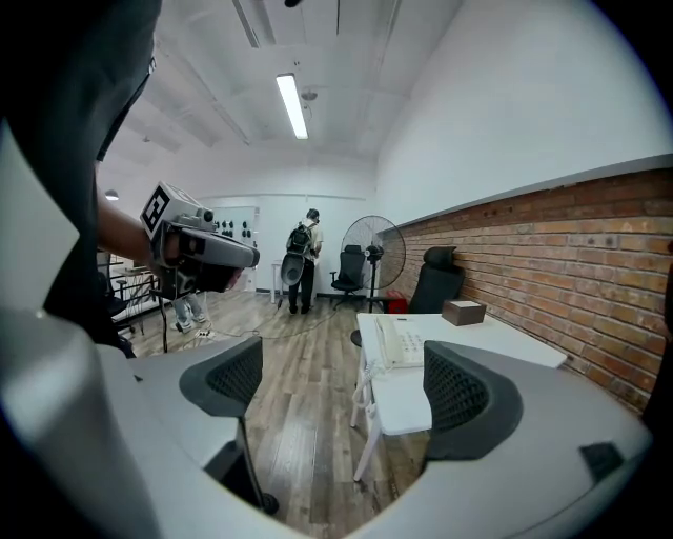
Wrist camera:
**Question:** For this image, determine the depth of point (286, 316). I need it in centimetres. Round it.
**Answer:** 238

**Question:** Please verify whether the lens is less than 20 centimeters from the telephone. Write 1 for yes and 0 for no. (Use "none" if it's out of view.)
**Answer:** 0

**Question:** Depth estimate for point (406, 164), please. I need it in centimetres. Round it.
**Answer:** 170

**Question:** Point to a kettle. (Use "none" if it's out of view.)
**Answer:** none

